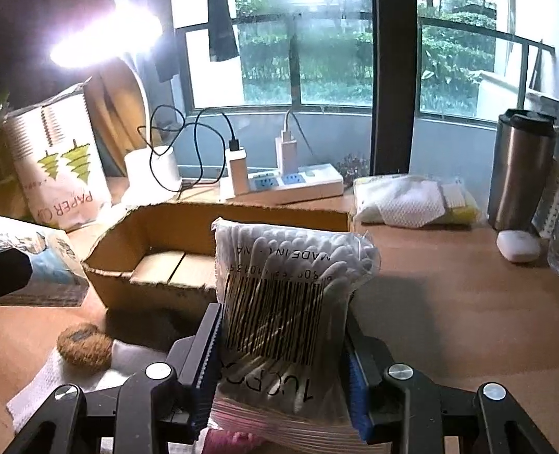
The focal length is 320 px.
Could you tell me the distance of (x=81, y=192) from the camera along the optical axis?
1.413ft

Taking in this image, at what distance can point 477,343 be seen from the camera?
0.795ft

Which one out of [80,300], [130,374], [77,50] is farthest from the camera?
[77,50]

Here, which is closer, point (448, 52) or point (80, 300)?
point (80, 300)

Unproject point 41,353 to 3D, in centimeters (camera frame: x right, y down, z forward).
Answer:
(-25.4, 13.6, 25.3)

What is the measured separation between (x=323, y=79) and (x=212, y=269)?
41.8 cm

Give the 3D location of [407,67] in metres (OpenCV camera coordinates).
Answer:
(0.215, -0.267, 0.461)

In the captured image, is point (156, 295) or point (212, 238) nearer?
point (156, 295)

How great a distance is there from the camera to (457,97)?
165.2 cm

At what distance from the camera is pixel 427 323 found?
0.273 meters

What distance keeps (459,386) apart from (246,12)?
649 mm

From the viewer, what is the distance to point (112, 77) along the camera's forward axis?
0.464 meters

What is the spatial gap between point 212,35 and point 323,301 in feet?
2.020

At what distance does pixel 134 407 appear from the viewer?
0.204ft

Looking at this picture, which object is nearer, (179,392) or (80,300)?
(179,392)

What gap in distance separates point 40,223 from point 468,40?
2127 mm

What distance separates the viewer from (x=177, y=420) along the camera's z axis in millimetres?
64

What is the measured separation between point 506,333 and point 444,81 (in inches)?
73.32

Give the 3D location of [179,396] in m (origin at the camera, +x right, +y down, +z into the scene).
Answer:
(-0.026, 0.044, 0.073)

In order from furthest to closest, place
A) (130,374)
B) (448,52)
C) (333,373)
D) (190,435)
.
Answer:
(448,52)
(130,374)
(333,373)
(190,435)

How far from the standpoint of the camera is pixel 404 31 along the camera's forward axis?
0.428 m

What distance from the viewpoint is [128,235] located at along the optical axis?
1.166 feet

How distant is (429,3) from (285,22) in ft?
4.889
